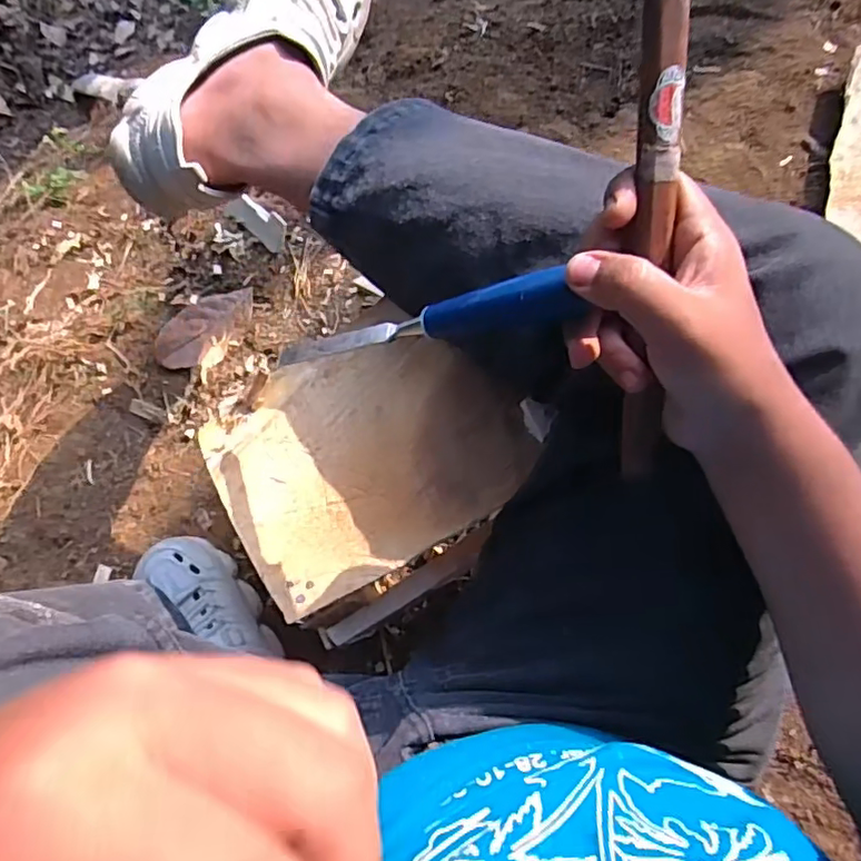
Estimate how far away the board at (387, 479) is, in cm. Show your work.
Edges: (241, 545), (514, 399)
Actual size ≈ 21.8 cm
Size in the image = √((514 - 241)² + (545 - 399)²) = 310 px
Focal length ≈ 630 px
Depth = focal length × actual size / size in the image = 630 × 21.8 / 310 = 44.3 cm
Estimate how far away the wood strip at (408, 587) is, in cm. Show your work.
Edges: (324, 644), (489, 534)
Actual size ≈ 16.6 cm
Size in the image = √((489 - 324)² + (644 - 534)²) = 198 px
Depth = focal length × actual size / size in the image = 630 × 16.6 / 198 = 52.8 cm
